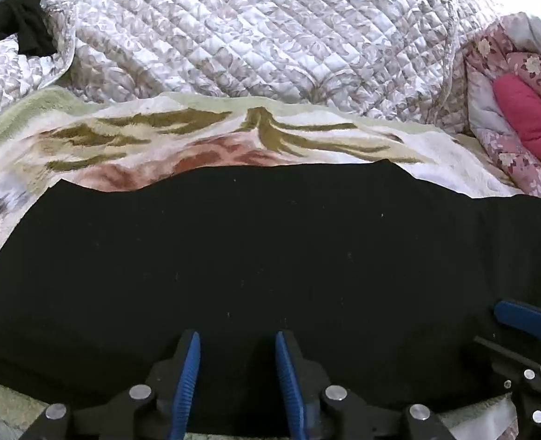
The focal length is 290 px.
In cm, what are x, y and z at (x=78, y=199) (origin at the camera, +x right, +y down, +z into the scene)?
(-14.8, -2.1, 18.6)

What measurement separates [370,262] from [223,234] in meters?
0.091

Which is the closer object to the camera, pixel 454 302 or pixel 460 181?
pixel 454 302

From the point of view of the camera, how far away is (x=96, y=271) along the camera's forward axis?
0.439 ft

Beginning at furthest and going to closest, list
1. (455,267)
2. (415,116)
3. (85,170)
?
(415,116) > (85,170) > (455,267)

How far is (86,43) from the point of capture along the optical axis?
366mm

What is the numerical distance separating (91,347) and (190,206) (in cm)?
11.2

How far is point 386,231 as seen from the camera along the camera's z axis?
189 mm

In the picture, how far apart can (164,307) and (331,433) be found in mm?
95

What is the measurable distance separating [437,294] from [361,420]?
4.74 inches

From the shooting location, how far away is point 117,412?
2.14 inches

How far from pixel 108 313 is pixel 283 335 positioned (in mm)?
83

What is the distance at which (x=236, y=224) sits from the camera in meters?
0.176

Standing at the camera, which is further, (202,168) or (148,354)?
(202,168)

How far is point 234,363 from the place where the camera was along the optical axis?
0.108 m

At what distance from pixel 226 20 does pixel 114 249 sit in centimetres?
47.0

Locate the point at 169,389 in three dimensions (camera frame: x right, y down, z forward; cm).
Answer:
(-2.9, 4.9, 6.9)

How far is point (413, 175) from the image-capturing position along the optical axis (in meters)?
0.305

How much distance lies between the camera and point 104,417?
5.6cm

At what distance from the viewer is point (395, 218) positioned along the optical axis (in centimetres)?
20.3

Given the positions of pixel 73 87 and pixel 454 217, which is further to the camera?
pixel 73 87

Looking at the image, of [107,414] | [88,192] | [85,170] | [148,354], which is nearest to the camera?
[107,414]

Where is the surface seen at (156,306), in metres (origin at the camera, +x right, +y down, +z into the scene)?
(-0.054, 0.040, 0.124)
